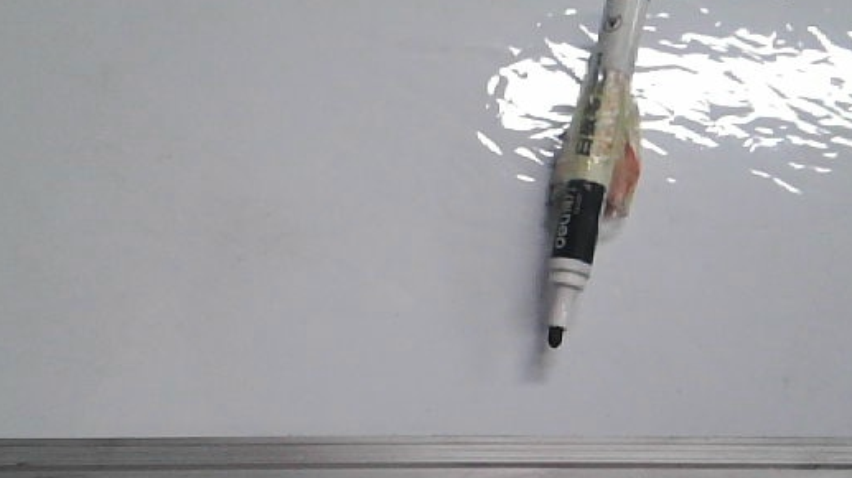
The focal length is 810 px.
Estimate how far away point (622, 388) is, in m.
0.28
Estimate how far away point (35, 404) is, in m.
0.27
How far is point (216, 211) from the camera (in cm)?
29.2
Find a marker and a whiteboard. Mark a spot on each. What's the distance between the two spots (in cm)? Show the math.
Marker: pixel (599, 129), depth ≈ 27.6 cm
Whiteboard: pixel (243, 185), depth ≈ 29.5 cm
Difference across the image ≈ 12.7 cm
Depth difference = 29.5 − 27.6 = 1.9 cm
Distance = √(difference across the image² + depth difference²) = √(12.7² + 1.9²) = 12.8 cm
